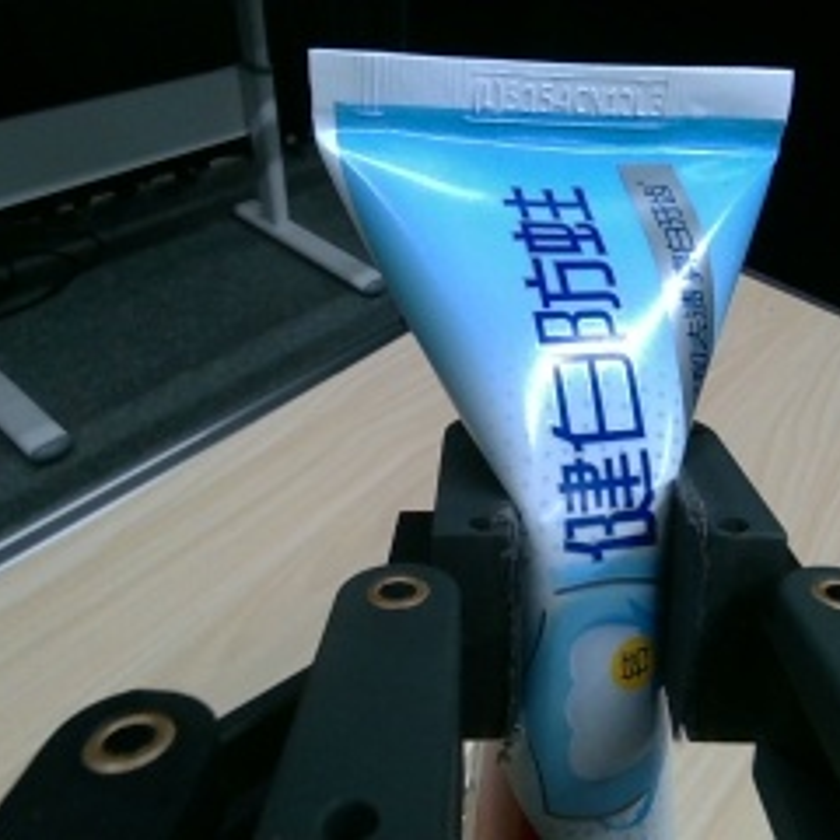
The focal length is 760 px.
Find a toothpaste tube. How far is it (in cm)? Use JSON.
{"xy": [551, 183], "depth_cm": 9.2}
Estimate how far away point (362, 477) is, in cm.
41.7
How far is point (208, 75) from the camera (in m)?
1.602
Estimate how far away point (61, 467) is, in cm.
126.5
